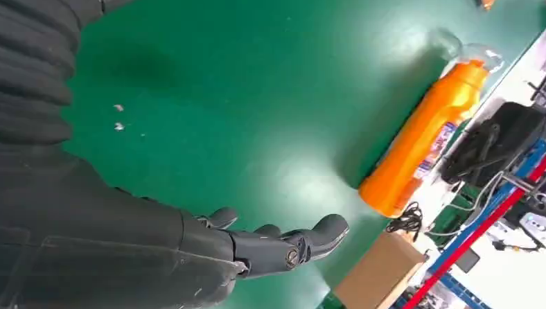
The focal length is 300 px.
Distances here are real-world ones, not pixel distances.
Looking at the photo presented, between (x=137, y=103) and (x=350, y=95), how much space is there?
245mm

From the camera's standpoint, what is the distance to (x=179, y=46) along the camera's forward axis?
207 millimetres

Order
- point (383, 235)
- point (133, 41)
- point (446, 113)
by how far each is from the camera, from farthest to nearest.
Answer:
point (383, 235), point (446, 113), point (133, 41)

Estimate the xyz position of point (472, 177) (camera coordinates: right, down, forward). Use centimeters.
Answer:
(50.2, 5.9, 74.5)

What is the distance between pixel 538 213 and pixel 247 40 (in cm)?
401.5

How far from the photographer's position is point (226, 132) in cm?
27.9

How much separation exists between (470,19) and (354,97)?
23.6 centimetres

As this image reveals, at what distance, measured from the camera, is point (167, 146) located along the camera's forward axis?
0.25 m

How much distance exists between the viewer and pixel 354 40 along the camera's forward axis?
0.31 m

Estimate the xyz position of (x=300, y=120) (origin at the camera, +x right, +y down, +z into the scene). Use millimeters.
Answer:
(30, -37, 334)

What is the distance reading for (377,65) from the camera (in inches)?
14.21

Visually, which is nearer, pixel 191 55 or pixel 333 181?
pixel 191 55

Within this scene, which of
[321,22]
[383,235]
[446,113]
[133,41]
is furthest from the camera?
[383,235]

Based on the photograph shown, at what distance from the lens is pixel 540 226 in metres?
3.10

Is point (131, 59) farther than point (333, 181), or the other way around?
point (333, 181)

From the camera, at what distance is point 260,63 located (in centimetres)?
25.7

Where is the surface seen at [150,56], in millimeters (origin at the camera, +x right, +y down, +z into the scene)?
(-82, -65, 199)

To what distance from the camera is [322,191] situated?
0.47 m

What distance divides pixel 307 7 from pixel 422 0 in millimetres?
173

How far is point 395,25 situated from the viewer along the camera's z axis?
1.107 feet

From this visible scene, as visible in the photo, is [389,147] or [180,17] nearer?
[180,17]

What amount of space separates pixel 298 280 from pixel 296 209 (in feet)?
0.78

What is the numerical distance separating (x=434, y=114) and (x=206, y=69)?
0.36 meters
